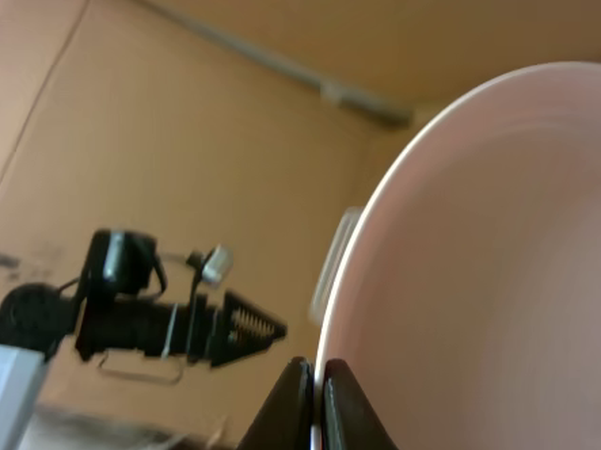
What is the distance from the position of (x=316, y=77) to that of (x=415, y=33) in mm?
367

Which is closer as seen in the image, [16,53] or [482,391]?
[482,391]

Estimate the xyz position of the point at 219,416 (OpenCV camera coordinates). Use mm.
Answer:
(-187, 443, 1025)

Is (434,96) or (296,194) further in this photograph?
(296,194)

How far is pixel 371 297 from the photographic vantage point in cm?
12.6

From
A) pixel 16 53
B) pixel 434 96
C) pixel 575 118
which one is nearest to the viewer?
pixel 575 118

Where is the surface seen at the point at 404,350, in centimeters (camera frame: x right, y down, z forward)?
(3.1, 3.7, 12.8)

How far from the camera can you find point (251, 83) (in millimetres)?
1013

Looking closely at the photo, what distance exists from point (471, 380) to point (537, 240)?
0.051m

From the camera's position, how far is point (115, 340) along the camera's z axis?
18.04 inches

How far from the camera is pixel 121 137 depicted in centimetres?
93.8

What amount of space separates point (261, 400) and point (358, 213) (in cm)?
56.2

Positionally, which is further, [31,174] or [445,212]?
[31,174]

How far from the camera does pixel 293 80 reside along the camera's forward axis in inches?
41.10

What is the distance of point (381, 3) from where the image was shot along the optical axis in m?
0.531

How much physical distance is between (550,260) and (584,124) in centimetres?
4.5

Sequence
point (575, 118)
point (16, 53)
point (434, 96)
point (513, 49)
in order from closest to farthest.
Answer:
1. point (575, 118)
2. point (513, 49)
3. point (434, 96)
4. point (16, 53)

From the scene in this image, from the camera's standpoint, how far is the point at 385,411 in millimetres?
120

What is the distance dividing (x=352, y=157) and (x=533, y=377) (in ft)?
3.208

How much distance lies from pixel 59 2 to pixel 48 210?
42.2 cm

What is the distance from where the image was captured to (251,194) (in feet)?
3.350

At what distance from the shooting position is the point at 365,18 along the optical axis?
586 mm

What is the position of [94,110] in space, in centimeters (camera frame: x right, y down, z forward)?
(-42.6, -23.8, 92.2)
